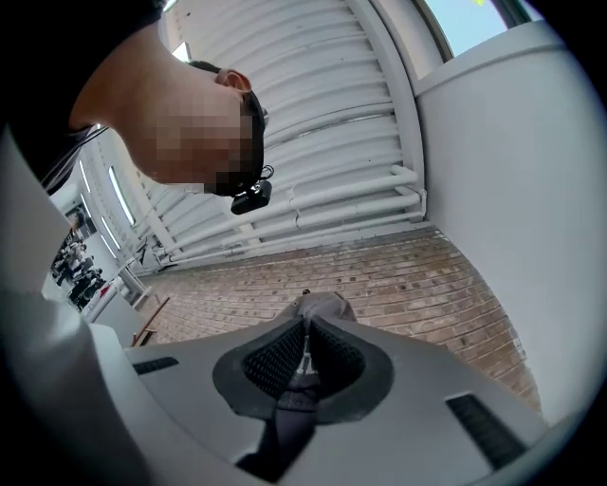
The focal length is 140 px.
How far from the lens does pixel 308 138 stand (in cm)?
112.9

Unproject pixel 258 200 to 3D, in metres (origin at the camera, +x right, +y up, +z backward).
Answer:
(-0.101, 0.097, -0.292)

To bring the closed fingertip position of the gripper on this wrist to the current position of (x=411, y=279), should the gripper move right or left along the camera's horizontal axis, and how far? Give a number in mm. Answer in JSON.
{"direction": "right", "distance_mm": 627}

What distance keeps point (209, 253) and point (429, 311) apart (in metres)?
2.123

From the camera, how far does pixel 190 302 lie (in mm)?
1161

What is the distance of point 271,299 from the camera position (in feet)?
3.069

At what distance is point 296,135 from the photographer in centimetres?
112.4

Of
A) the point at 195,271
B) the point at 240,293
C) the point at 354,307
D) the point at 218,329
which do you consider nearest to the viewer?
the point at 354,307

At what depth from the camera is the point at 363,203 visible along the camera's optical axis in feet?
3.329

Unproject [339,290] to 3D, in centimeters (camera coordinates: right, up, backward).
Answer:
(20.6, -27.6, -83.3)

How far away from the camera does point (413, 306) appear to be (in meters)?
0.582

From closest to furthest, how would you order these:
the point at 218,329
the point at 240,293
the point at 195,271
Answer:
the point at 218,329 → the point at 240,293 → the point at 195,271

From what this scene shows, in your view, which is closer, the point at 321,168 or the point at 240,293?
the point at 240,293

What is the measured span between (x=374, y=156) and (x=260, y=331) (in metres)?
1.532

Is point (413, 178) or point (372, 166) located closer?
point (413, 178)

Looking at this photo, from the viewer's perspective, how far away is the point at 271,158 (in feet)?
4.168

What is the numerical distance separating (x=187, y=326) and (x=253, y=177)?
1.359m

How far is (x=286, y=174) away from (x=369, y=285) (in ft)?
4.089

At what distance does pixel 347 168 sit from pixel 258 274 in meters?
1.294

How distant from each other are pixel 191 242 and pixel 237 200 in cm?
181.3

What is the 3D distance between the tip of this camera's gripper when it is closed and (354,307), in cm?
71.6

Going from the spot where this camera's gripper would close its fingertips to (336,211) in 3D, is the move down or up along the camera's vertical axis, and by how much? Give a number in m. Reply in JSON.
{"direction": "up", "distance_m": 0.320}

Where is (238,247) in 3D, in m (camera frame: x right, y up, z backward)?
(-0.736, -0.018, -1.488)

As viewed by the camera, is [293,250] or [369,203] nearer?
[369,203]

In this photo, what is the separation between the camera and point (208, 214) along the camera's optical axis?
1756 mm

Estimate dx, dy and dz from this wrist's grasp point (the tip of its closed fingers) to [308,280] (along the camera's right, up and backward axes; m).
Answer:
(0.032, -0.194, -0.883)

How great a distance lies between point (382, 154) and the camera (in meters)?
1.103
